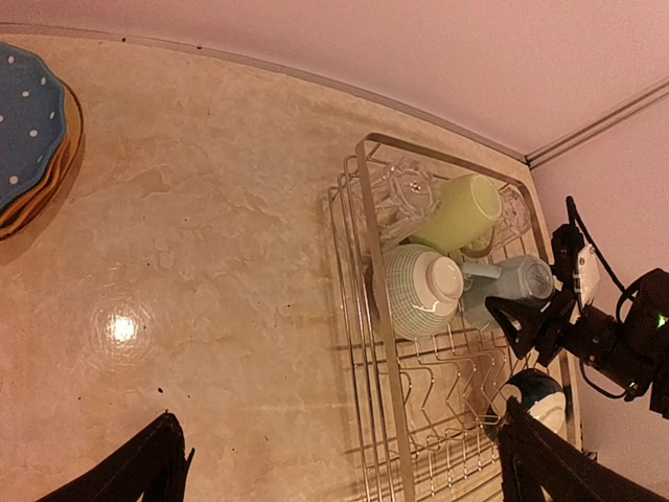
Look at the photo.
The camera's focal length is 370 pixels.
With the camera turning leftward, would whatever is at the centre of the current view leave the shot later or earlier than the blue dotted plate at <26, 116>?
earlier
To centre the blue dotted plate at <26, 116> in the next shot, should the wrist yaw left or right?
left
